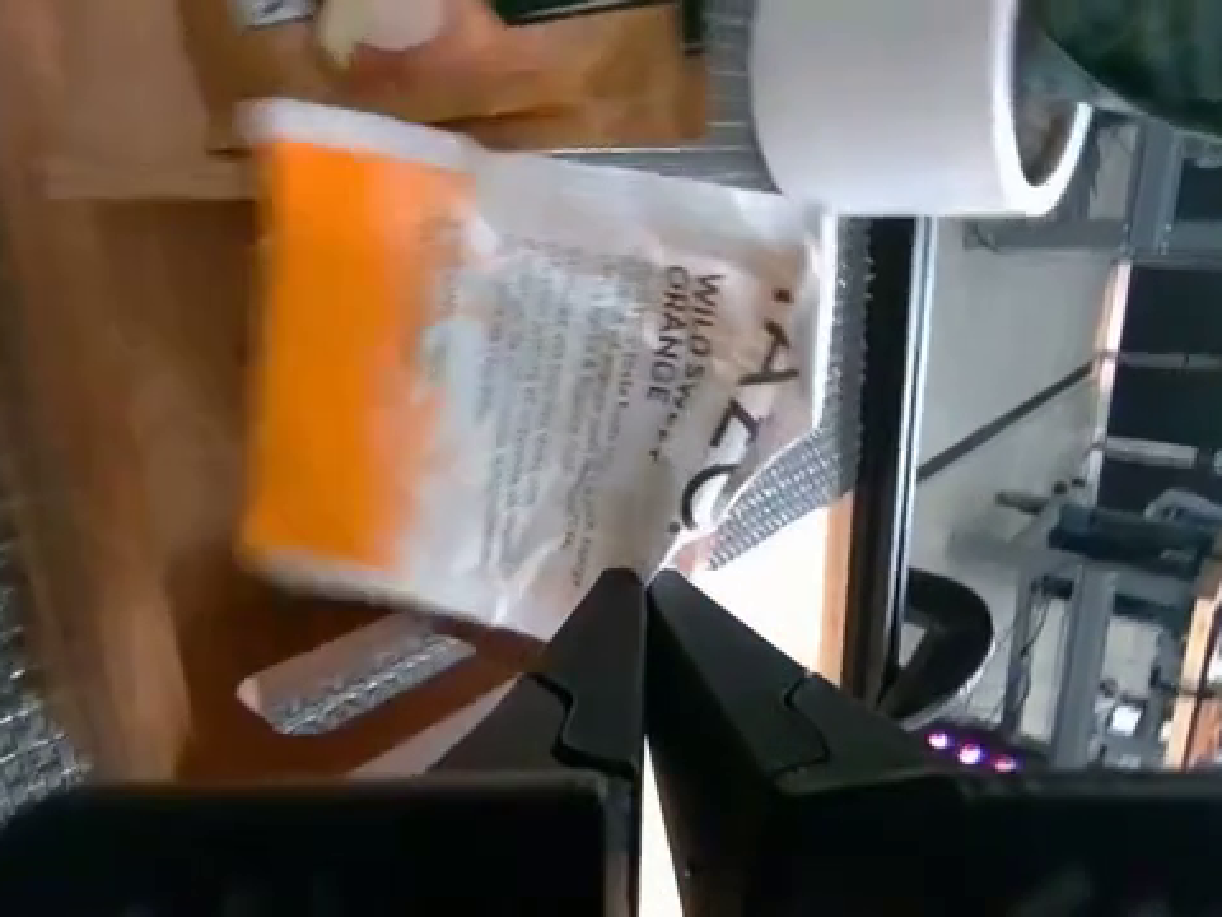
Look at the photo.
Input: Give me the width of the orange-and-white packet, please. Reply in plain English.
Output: 2.9 inches or so.
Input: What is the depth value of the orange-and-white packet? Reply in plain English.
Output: Somewhere near 4.5 inches.
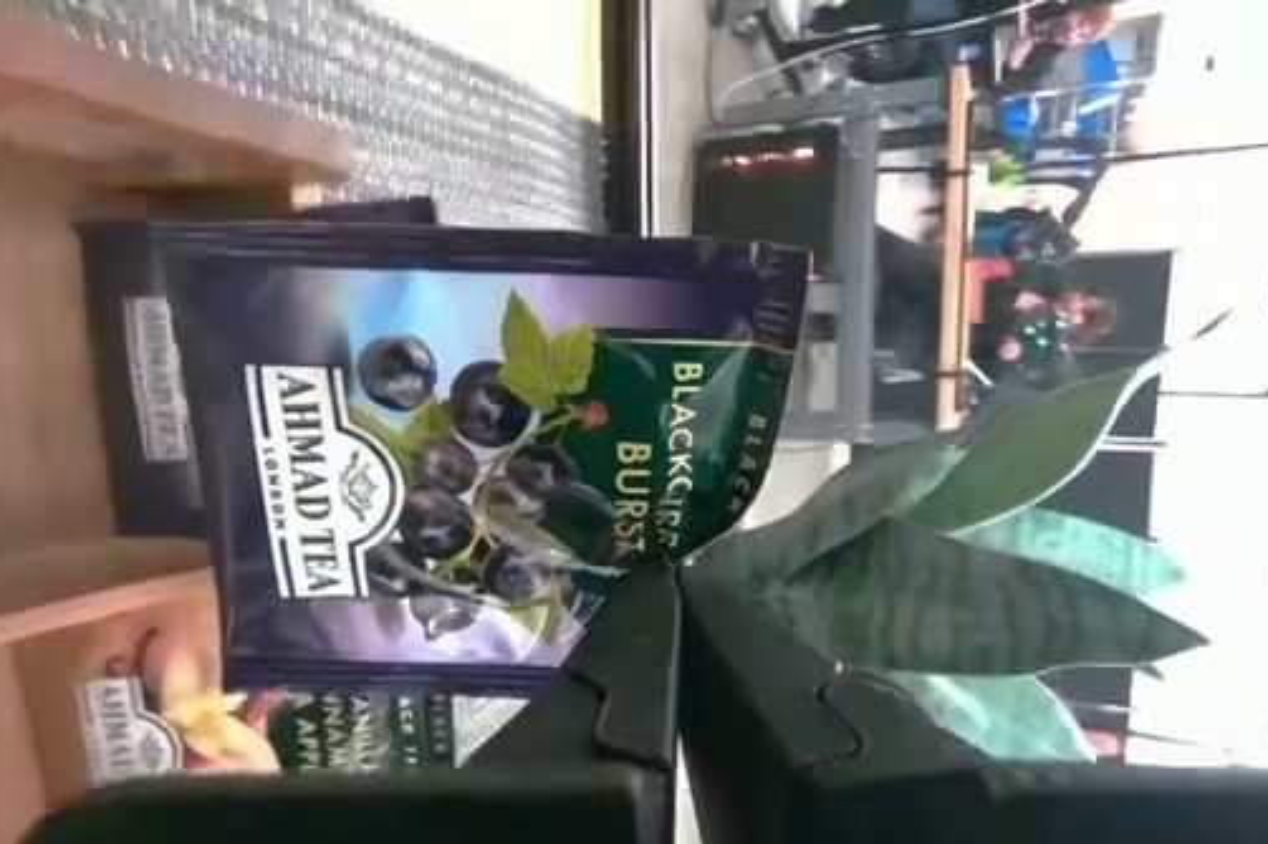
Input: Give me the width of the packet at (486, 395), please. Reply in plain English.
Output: 2.9 inches or so.
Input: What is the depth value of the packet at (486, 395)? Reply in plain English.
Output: Somewhere near 4.0 inches.
